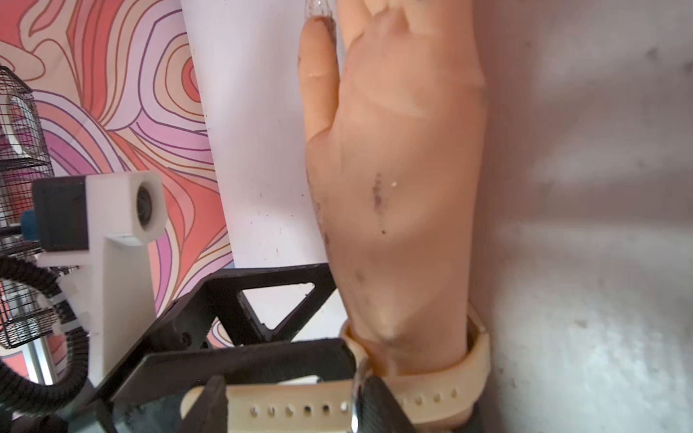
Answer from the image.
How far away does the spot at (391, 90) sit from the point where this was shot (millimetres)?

I'd say 89 mm.

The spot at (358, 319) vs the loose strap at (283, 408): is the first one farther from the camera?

Yes.

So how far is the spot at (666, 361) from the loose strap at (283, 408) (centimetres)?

approx 9.9 cm

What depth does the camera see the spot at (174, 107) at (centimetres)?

I'd say 62.3 cm.

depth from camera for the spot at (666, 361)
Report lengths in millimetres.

About 89 mm.

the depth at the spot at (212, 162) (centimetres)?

That's 66.8 cm.

